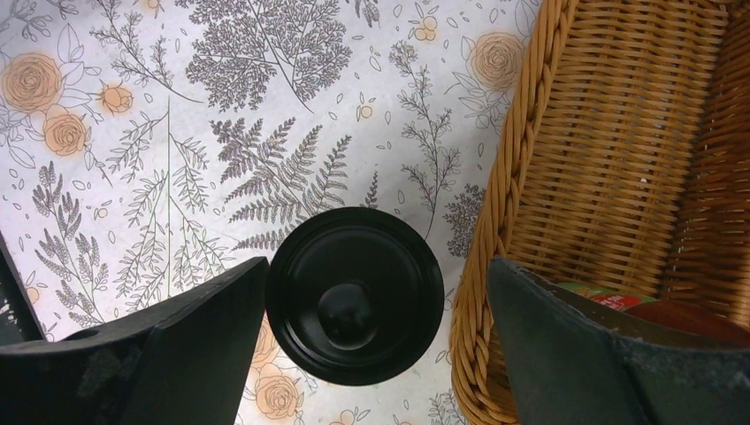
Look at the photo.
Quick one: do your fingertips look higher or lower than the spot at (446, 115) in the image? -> lower
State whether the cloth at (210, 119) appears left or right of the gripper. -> left
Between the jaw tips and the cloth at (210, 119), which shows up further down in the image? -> the jaw tips
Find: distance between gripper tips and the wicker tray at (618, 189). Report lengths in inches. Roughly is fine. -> about 7 in
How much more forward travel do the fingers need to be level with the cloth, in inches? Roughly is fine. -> about 5 in
